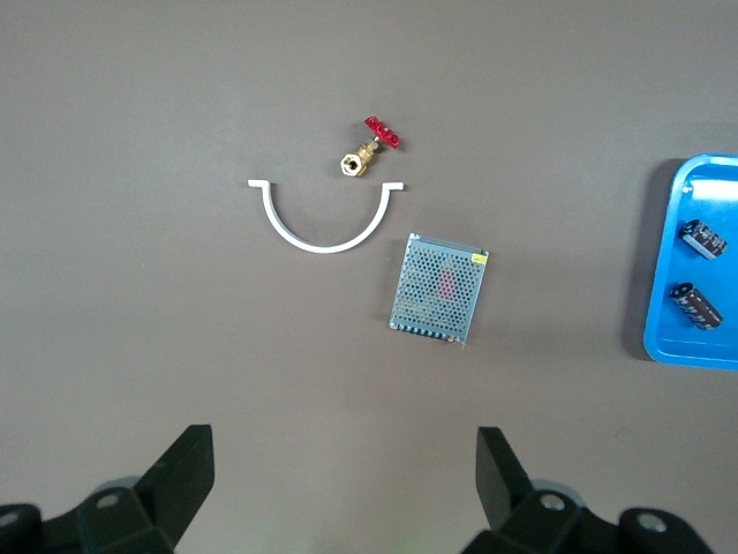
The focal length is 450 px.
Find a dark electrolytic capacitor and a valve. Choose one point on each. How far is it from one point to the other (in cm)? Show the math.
Dark electrolytic capacitor: at (690, 300), depth ≈ 55.8 cm
Valve: at (354, 164), depth ≈ 57.1 cm
Offset across the image ≈ 45.7 cm
Depth offset = 57.1 - 55.8 = 1.3 cm
Straight-line distance = sqrt(offset across the image^2 + depth offset^2) = sqrt(45.7^2 + 1.3^2) = 45.7 cm
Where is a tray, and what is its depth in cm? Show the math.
Position in the image: (706, 184)
Edges: (690, 159), (690, 365)
Size in pixels = 365 - 159 = 206 px
Physical size ≈ 25.7 cm
Depth = focal length * physical size / size in pixels = 450 * 25.7 / 206 = 56.1 cm
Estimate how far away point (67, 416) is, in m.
0.662
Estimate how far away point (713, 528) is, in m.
0.637
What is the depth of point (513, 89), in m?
0.556
